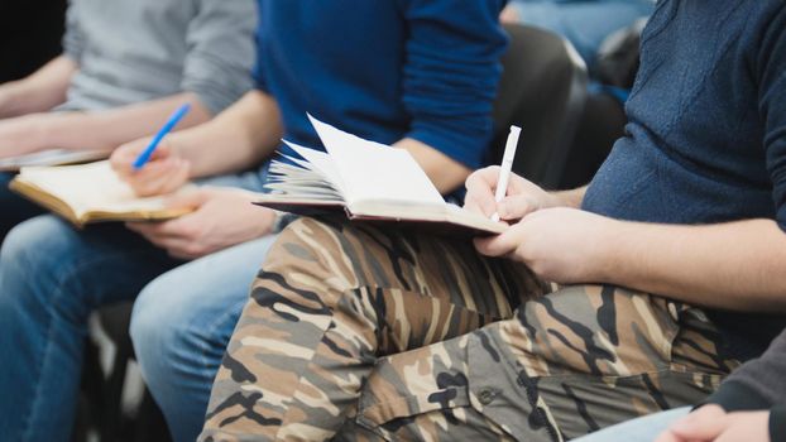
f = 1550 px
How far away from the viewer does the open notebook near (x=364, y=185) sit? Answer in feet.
5.5
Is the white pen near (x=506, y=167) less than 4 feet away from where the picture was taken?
No.
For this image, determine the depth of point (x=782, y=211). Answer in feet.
5.2
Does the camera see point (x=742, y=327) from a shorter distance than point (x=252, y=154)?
Yes.
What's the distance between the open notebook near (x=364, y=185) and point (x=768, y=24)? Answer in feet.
1.5
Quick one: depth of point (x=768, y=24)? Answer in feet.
5.3
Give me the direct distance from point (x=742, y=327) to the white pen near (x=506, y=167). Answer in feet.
1.1
